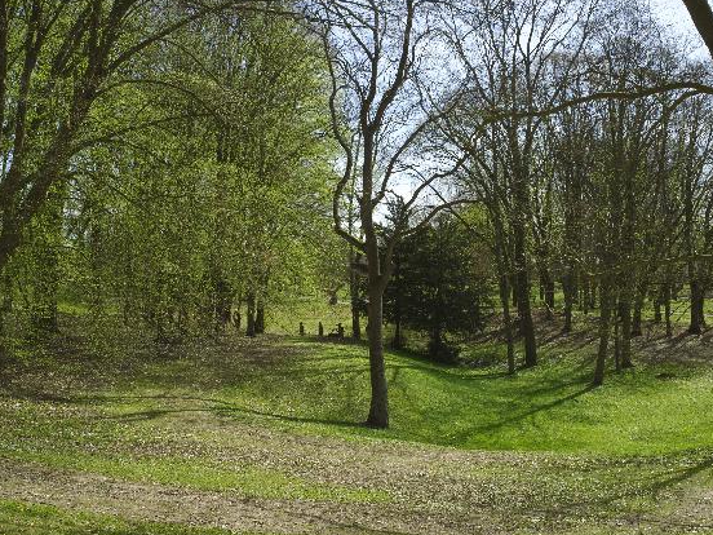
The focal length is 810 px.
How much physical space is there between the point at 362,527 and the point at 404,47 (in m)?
16.4

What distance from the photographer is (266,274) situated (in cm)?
3246

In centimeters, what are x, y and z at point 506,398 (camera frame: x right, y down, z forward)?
(584, 508, 3139)

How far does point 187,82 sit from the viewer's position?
2299 cm

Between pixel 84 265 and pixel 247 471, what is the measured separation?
7479 millimetres

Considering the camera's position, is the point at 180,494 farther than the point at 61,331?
No

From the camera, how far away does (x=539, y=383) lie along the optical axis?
1363 inches

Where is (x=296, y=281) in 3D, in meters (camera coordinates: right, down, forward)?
(-2.60, 0.58, 35.05)

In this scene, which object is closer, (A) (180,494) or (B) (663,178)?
(A) (180,494)

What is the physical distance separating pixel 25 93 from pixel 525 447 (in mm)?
17074

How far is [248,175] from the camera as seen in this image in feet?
97.8

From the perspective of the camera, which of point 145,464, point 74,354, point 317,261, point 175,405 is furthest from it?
point 317,261

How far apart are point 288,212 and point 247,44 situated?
8443mm

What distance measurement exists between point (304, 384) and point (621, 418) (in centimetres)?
1133

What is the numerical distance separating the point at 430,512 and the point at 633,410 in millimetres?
18028

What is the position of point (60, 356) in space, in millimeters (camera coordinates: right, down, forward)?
(-10645, 3174, 29243)

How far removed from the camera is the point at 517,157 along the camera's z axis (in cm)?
2890

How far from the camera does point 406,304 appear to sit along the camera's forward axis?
3907 centimetres

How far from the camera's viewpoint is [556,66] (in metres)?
35.7

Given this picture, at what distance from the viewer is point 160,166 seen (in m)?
19.1

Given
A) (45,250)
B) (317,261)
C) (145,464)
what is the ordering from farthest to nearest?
(317,261) → (45,250) → (145,464)

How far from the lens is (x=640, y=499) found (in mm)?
15172

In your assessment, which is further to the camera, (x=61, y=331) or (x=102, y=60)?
(x=61, y=331)
